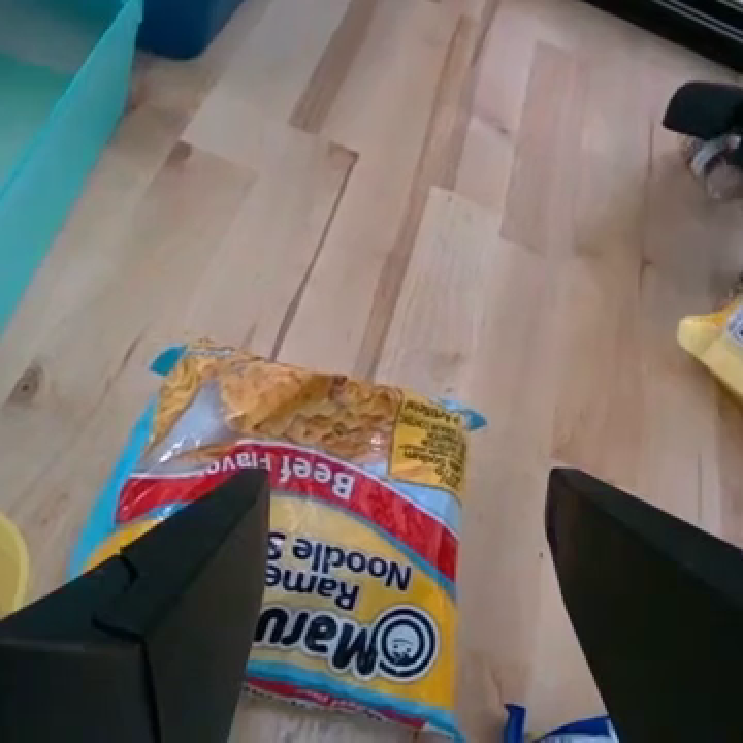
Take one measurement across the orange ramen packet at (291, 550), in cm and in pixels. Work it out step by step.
Real size: about 10.2 cm
Edge pixels: (257, 692), (335, 373)
Size in pixels = sqrt((335 - 257)^2 + (692 - 373)^2) = 328 px
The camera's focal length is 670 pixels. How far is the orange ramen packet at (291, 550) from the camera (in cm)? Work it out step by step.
Depth = focal length * real size / size in pixels = 670 * 10.2 / 328 = 20.8 cm
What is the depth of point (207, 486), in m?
0.20
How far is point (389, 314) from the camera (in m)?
0.32
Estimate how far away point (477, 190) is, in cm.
38.3
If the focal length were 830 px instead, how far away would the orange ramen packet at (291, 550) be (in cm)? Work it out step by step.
Depth = focal length * real size / size in pixels = 830 * 10.2 / 328 = 25.8 cm
